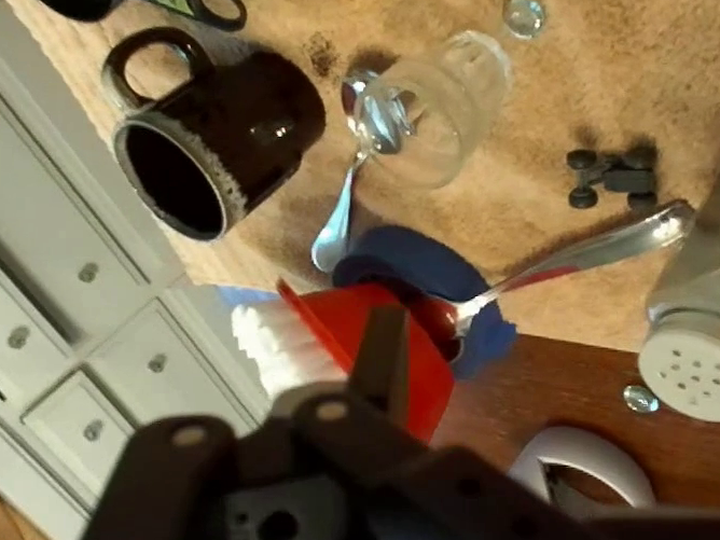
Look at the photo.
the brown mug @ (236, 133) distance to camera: 39.7 centimetres
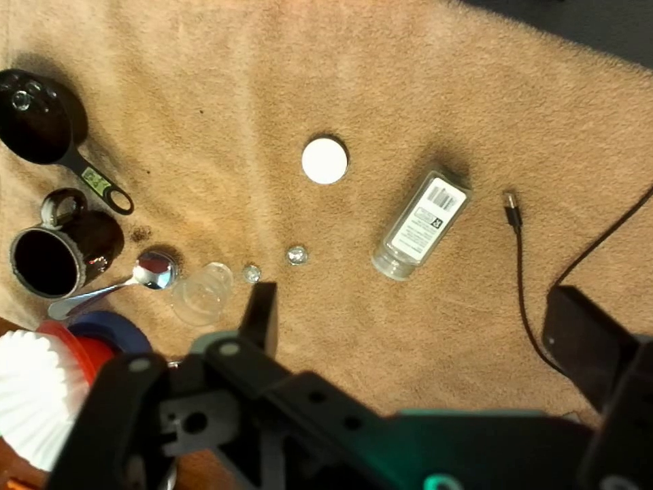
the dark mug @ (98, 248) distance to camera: 49.5 centimetres
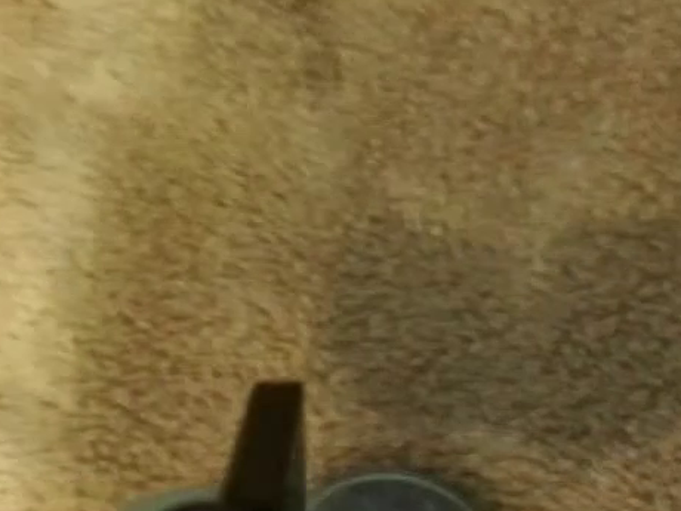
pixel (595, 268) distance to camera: 20.2 centimetres
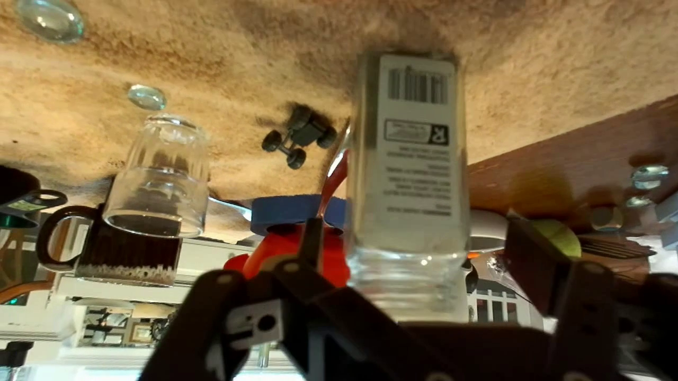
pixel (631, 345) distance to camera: 11.6 centimetres
